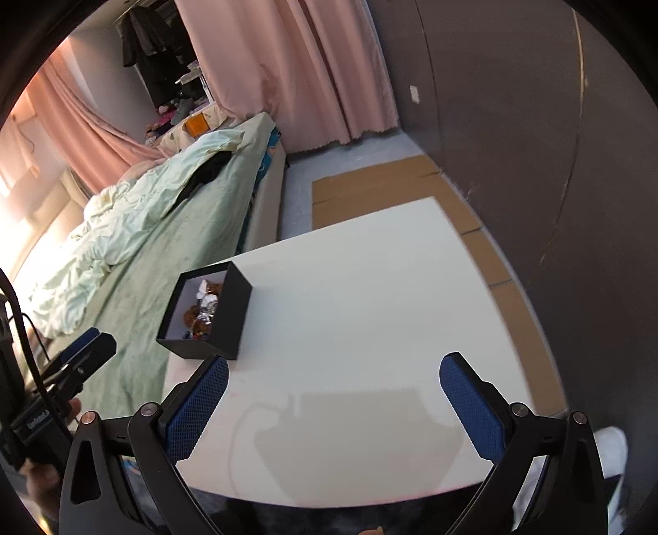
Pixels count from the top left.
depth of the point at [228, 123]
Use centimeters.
That's 135.4 centimeters.
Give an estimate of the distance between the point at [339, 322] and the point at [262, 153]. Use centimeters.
My estimate is 104.8 centimeters.
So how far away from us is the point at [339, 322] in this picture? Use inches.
About 11.2 inches from the camera.
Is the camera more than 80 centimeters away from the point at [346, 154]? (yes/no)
Yes.
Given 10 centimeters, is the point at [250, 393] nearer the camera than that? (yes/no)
No.
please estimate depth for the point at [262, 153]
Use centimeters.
That's 103.7 centimeters.
